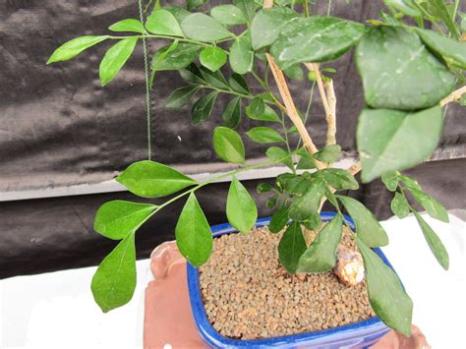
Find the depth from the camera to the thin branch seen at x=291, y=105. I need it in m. It's roughly 0.367 m from the lens.
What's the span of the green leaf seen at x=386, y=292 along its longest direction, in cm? It's 6.2 cm long.
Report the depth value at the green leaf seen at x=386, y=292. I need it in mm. Roughly 306 mm from the viewpoint.
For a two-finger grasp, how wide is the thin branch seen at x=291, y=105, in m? Looks like 0.006 m.
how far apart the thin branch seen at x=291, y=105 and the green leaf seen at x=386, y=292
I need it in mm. Roughly 135 mm in a straight line.
